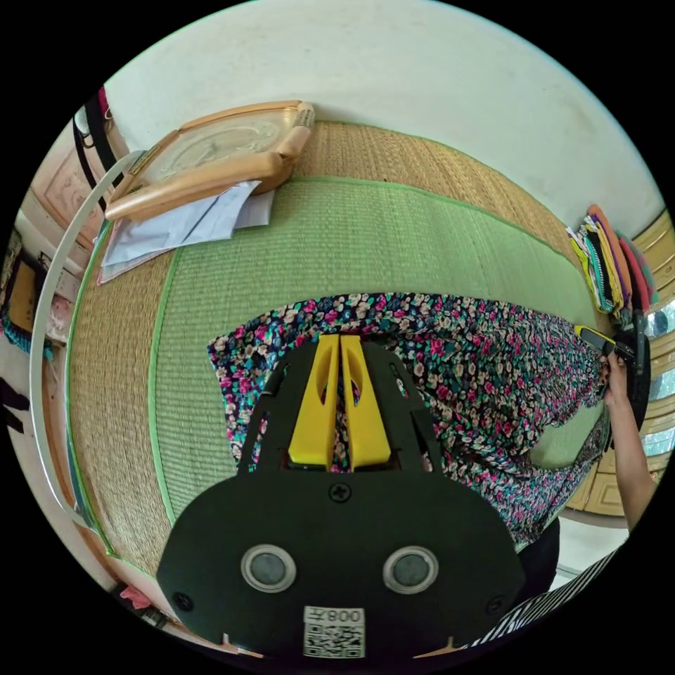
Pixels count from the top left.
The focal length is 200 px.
Please report the distance between the lens and pixel [432, 328]. Reply in plain English.
Answer:
About 7.5 inches.
does the camera sit more than 20 inches from pixel [281, 245]
Answer:
nope
how far between pixel [432, 328] and pixel [281, 245]
Reply in plain English.
Answer:
Looks like 7.6 inches.
